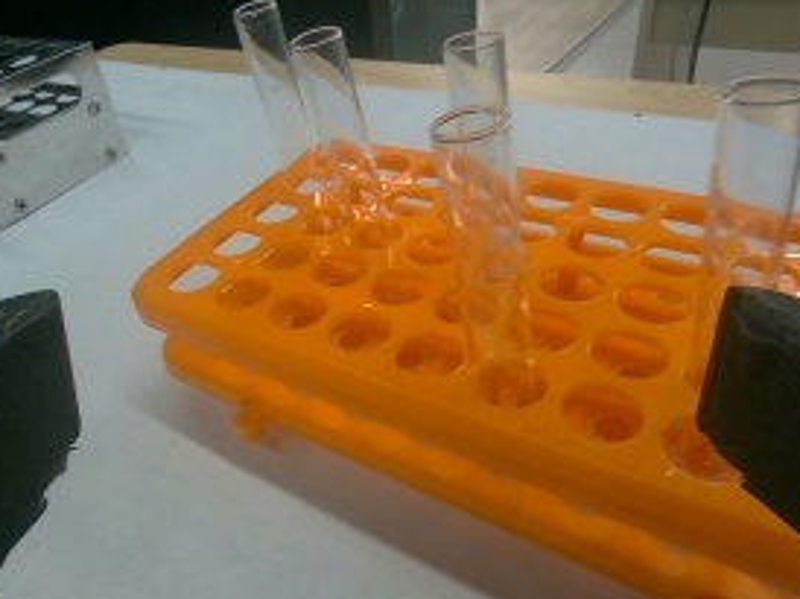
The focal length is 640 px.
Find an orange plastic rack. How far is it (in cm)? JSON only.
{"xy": [305, 311], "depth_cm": 19.7}
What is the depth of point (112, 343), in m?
0.273
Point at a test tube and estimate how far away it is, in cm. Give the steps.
Position in the image: (471, 130)
Edge pixels: (458, 261), (525, 252)
Apparent size = sqrt((525 - 458)**2 + (261 - 252)**2) = 68 px
Actual size ~ 1.4 cm
Distance from the camera = focal length * actual size / apparent size = 640 * 1.4 / 68 = 13.2 cm
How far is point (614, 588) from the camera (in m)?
0.164
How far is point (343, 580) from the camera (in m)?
0.176
